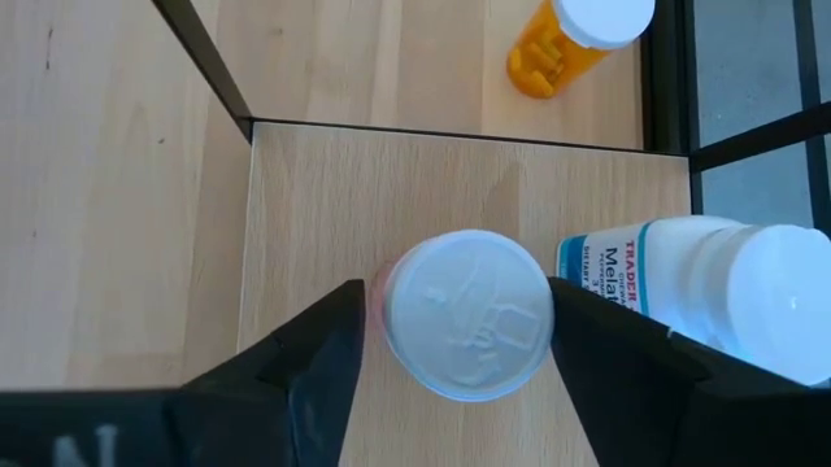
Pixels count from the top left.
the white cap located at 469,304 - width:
4 centimeters
